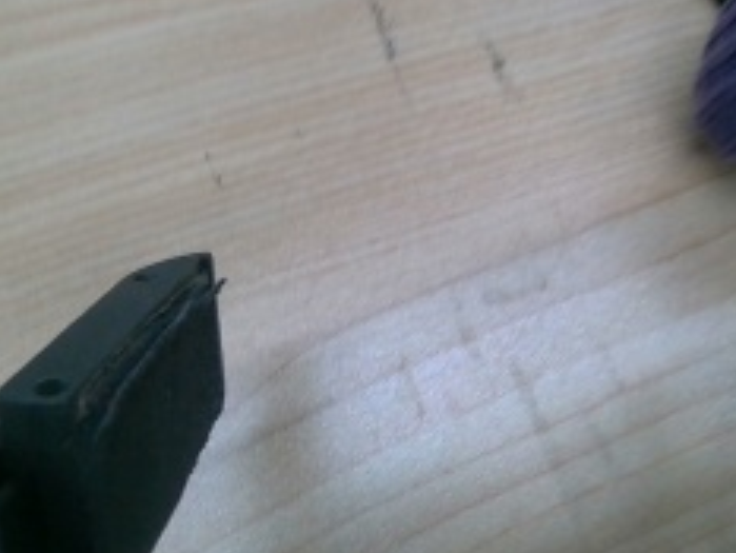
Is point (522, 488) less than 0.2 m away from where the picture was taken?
yes

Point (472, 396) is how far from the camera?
0.122 m

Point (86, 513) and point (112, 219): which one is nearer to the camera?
point (86, 513)

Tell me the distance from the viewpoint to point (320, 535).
0.117 m

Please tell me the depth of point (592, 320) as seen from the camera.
0.124 m

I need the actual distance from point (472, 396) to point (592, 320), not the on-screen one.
0.026 m

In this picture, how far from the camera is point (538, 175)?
0.134 m

